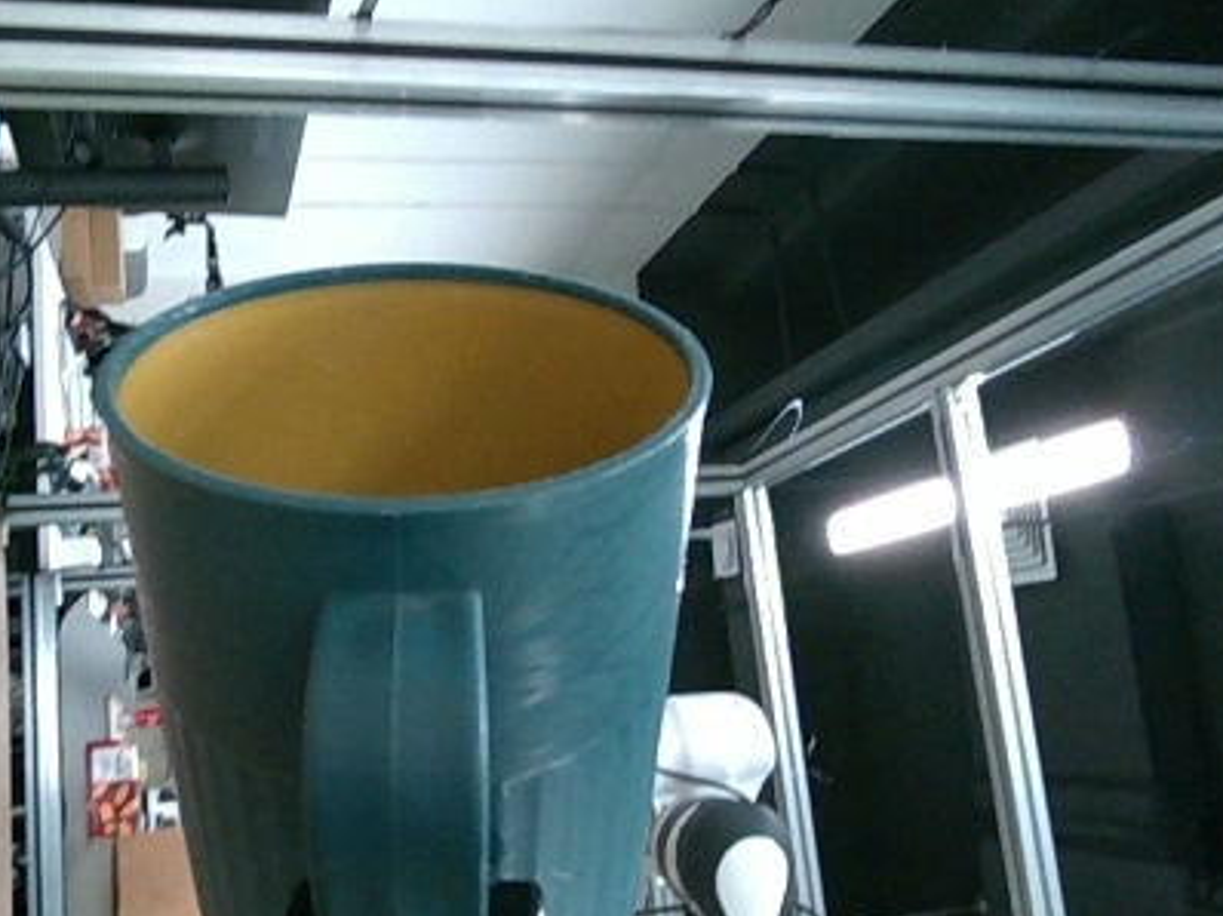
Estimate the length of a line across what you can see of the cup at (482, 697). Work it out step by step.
True size ≈ 6.1 cm
Edges: (177, 759), (668, 660)
Size in the image = √((668 − 177)² + (759 − 660)²) = 501 px
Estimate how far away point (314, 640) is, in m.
0.12
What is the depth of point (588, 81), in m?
0.67
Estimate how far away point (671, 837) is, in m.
1.08
